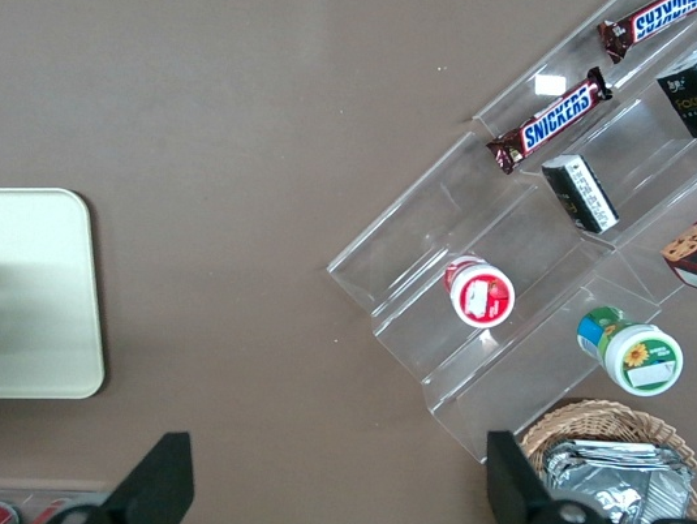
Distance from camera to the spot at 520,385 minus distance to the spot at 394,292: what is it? -7.9 cm
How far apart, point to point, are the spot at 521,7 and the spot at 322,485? 60.6 cm
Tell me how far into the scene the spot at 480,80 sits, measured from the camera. 56.3 cm
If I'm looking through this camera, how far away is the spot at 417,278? 59.8 cm
